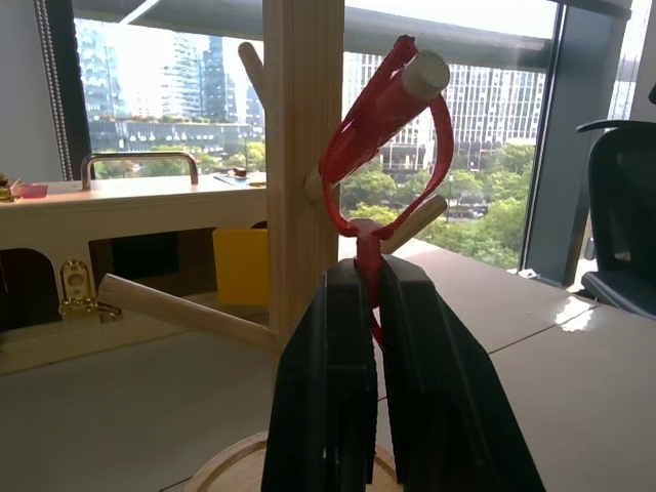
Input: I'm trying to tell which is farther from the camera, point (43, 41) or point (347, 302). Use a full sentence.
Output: Between point (43, 41) and point (347, 302), the more distant from the lens is point (43, 41).
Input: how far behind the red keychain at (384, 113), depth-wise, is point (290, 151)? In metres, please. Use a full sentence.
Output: Along the optical axis, point (290, 151) lies beyond the red keychain at (384, 113) by 0.051 m.
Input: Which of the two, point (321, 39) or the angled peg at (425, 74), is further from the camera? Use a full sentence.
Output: Comparing how far point (321, 39) and the angled peg at (425, 74) are from the camera, the farther is point (321, 39).
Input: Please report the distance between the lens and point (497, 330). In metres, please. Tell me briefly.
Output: The range from the camera to point (497, 330) is 0.439 m.
